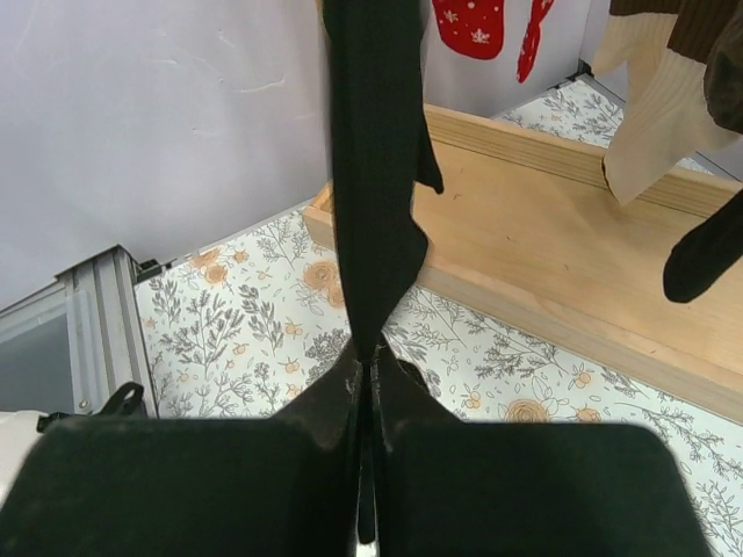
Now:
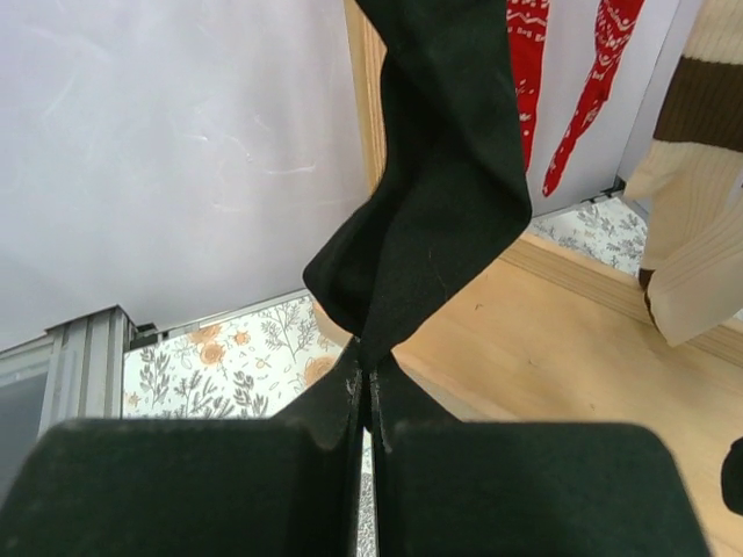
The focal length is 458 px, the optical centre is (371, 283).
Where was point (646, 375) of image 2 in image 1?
[613, 234]
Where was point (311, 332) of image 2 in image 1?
[304, 242]
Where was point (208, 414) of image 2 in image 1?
[221, 326]
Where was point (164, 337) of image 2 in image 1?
[167, 267]
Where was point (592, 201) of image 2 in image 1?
[557, 87]
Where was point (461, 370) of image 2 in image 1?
[446, 254]
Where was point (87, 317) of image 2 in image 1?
[91, 260]
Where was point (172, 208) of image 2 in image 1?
[153, 139]
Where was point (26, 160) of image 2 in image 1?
[4, 103]
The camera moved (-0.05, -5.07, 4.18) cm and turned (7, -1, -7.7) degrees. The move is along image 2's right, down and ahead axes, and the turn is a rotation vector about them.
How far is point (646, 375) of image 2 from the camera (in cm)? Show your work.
Match in image 1: (613, 234)
Lens distortion: small
Corrected for the turn = (613, 234) rotated by (-7, 1, 7.7) degrees = (624, 323)
Disparity in y = 323 − 375 = -52 px
Pixels from centre = 323 − 283 = 40 px
Depth = (focal length × move down − pixels from centre × move ahead) ÷ disparity = (458 × (-5.07) − 40 × 4.18) ÷ (-52) = (-2322.06 − 167.2) ÷ (-52) = -2489.26 ÷ (-52) = 47.9 cm
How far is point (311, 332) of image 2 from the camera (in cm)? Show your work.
Match in image 1: (304, 242)
Lens distortion: small
Corrected for the turn = (304, 242) rotated by (-7, 1, 7.7) degrees = (315, 290)
Disparity in y = 290 − 332 = -42 px
Pixels from centre = 290 − 283 = 7 px
Depth = (focal length × move down − pixels from centre × move ahead) ÷ disparity = (458 × (-5.07) − 7 × 4.18) ÷ (-42) = (-2322.06 − 29.26) ÷ (-42) = -2351.32 ÷ (-42) = 56.0 cm
